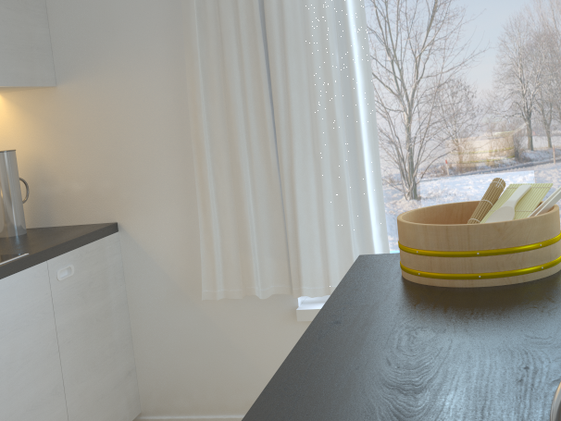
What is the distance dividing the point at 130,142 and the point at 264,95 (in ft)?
2.11

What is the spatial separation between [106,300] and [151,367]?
0.41 m

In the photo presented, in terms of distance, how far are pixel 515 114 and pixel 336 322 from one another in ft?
6.12

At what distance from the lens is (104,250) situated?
11.2 ft

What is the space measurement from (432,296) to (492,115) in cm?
165

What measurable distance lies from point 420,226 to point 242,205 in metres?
1.54

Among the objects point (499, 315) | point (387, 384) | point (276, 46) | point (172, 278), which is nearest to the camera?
point (387, 384)

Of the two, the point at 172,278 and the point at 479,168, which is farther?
the point at 172,278

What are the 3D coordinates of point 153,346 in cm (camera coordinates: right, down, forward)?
(-55, 59, 359)

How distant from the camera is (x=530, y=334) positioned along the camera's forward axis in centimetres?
139

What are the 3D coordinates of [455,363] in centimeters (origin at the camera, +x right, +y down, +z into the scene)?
(28, 24, 129)

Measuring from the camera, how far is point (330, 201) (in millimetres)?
3197

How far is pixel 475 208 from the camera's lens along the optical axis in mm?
2091

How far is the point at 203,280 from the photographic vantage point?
339cm

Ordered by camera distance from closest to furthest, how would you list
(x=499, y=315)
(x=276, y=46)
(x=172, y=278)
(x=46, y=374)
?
(x=499, y=315) → (x=46, y=374) → (x=276, y=46) → (x=172, y=278)

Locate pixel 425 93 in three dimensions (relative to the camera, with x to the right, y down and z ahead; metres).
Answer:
(0.58, -0.47, 3.24)

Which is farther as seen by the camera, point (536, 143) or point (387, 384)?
point (536, 143)

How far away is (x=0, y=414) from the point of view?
104 inches

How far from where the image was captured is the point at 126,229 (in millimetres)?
3534

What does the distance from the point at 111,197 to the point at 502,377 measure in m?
2.56

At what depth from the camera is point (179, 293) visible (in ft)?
11.5

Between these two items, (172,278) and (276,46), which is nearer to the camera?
(276,46)

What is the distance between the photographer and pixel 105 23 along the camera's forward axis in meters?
3.42
